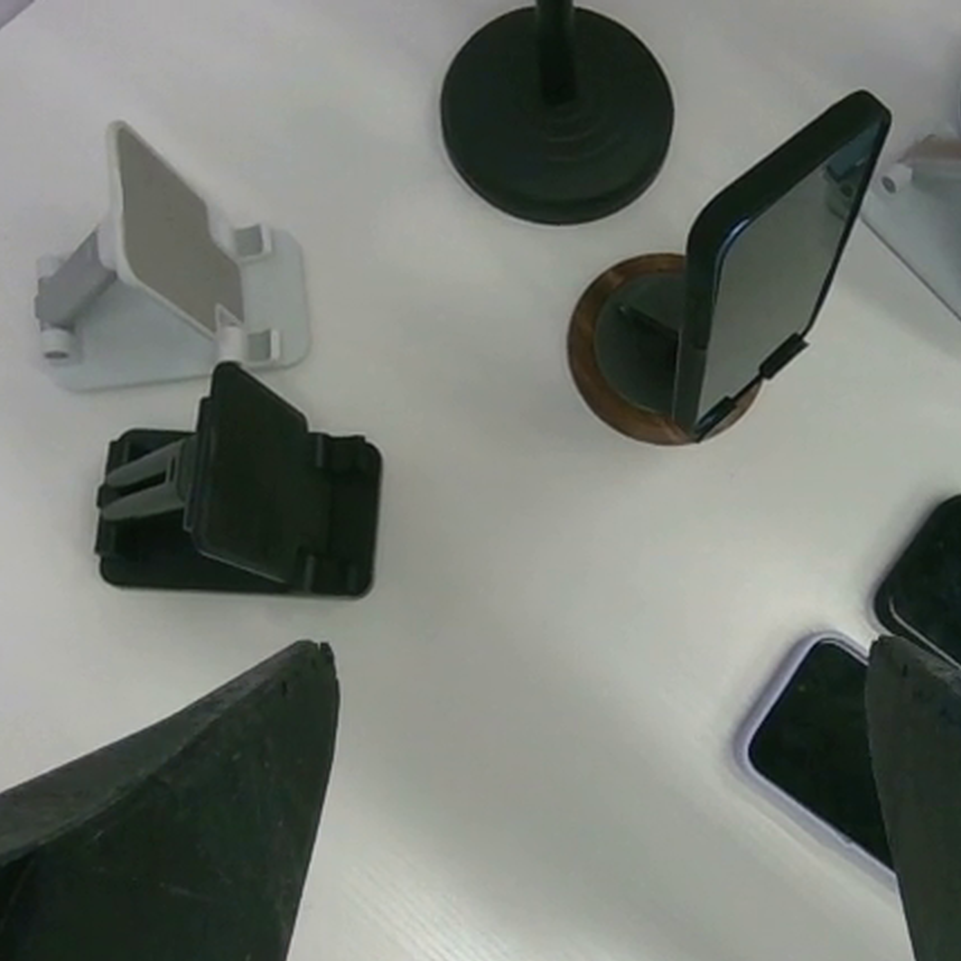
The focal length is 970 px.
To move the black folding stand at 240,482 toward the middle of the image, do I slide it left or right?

right

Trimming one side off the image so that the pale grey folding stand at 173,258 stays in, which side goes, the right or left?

right

